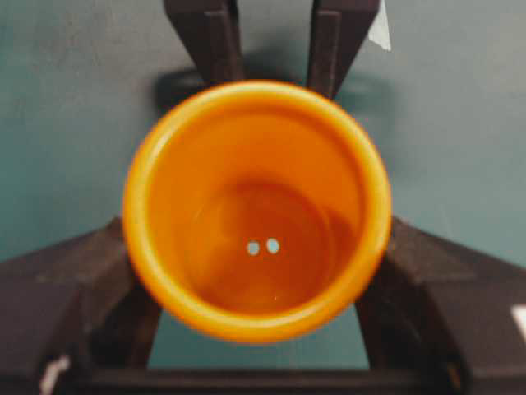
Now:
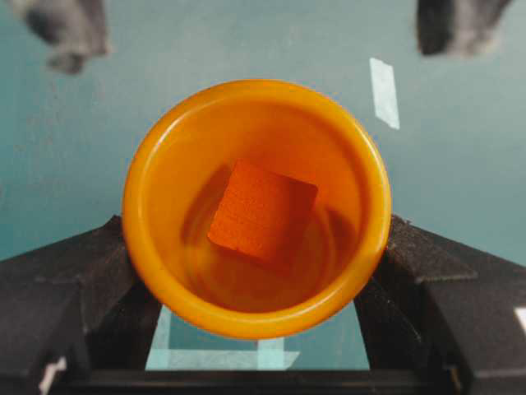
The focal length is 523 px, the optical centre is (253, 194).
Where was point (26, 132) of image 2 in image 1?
[42, 53]
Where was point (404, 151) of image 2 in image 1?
[396, 70]
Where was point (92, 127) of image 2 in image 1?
[104, 48]
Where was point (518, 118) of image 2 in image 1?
[502, 42]
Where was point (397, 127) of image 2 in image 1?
[389, 48]
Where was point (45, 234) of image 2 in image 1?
[58, 140]
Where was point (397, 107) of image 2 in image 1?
[389, 32]
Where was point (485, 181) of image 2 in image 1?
[471, 95]
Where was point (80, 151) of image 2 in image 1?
[92, 69]
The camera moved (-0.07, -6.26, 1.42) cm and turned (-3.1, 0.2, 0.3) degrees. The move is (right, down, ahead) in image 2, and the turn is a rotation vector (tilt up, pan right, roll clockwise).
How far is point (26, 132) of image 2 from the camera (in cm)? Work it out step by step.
Match in image 1: (42, 53)
Lens distortion: small
With the camera's turn undone = (42, 53) rotated by (3.1, -0.2, -0.3) degrees = (36, 23)
Disparity in y = 23 - 132 = -109 px
Pixels from centre = 23 - 194 = -171 px
Depth = (focal length · move down - pixels from centre · move ahead) / disparity = (523 · (-6.26) - (-171) · 1.42) / (-109) = (-3273.98 - (-242.82)) / (-109) = -3031.16 / (-109) = 27.8 cm
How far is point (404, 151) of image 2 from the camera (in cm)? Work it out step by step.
Match in image 1: (396, 70)
Lens distortion: small
With the camera's turn undone = (396, 70) rotated by (3.1, -0.2, -0.3) degrees = (395, 39)
Disparity in y = 39 - 151 = -112 px
Pixels from centre = 39 - 194 = -155 px
Depth = (focal length · move down - pixels from centre · move ahead) / disparity = (523 · (-6.26) - (-155) · 1.42) / (-112) = (-3273.98 - (-220.1)) / (-112) = -3053.88 / (-112) = 27.3 cm
